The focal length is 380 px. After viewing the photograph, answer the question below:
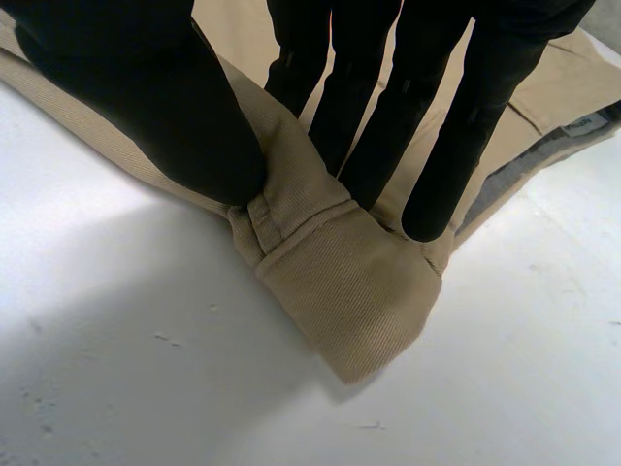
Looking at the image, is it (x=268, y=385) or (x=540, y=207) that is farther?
(x=540, y=207)

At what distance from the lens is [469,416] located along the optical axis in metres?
0.133

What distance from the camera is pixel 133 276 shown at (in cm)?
13.1

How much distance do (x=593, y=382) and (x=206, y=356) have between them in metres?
0.154

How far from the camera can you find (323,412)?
125mm

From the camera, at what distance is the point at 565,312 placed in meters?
0.171

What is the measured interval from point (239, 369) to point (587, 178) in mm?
263

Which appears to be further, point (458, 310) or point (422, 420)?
point (458, 310)

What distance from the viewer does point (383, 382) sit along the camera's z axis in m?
0.133

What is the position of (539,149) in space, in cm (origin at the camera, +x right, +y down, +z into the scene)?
(16.0, -5.5, 26.0)

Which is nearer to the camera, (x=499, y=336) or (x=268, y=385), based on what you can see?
(x=268, y=385)

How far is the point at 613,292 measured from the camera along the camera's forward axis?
0.191m

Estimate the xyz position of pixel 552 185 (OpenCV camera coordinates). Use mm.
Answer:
(152, -27, 235)

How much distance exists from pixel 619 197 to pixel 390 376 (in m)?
0.230

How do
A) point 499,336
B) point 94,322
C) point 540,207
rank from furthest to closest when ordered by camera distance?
point 540,207 → point 499,336 → point 94,322

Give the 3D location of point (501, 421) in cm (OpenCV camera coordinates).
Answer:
(6.9, 6.8, 13.5)

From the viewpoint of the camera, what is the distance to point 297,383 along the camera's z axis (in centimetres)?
12.8

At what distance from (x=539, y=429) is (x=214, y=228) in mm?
141

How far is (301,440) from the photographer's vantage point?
0.120 m

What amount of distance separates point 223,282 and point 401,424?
7.8cm

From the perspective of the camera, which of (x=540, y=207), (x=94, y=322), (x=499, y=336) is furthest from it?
(x=540, y=207)

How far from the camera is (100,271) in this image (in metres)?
0.130

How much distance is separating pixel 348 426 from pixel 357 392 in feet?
0.036
